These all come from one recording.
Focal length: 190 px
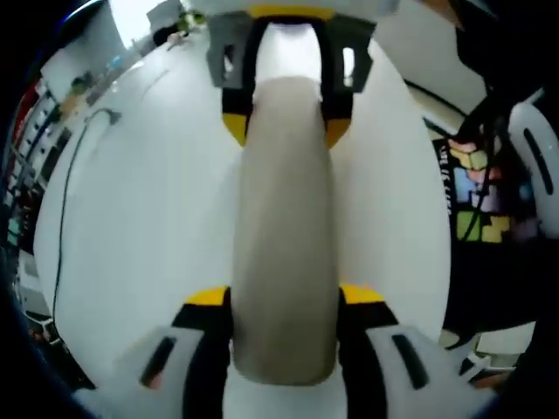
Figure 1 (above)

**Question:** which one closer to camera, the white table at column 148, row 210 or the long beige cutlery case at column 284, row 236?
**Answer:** Closer: the long beige cutlery case

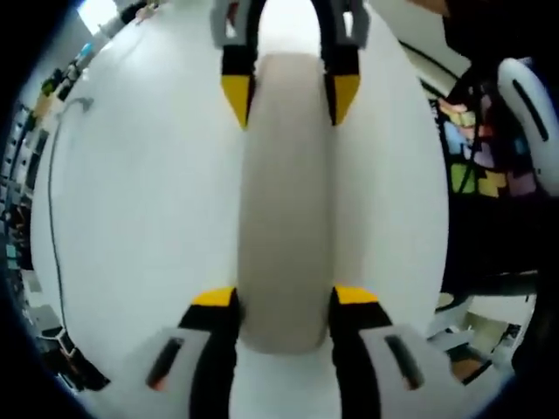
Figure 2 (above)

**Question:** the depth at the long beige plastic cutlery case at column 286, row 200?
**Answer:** The depth is 10.1cm.

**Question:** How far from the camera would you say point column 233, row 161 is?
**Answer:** Close to 13.6cm.

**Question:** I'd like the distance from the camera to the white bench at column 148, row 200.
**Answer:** The depth is 13.0cm.

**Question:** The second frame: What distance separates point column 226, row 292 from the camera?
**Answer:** 9.5cm, roughly.

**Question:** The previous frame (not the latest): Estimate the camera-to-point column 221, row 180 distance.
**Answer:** Somewhere near 16.0cm.

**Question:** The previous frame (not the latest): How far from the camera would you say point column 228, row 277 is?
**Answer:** The depth is 12.7cm.

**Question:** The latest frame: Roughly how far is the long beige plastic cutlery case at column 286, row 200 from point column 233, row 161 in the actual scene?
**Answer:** My estimate is 6.4cm.

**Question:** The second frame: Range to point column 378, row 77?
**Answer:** I'd say 15.6cm.

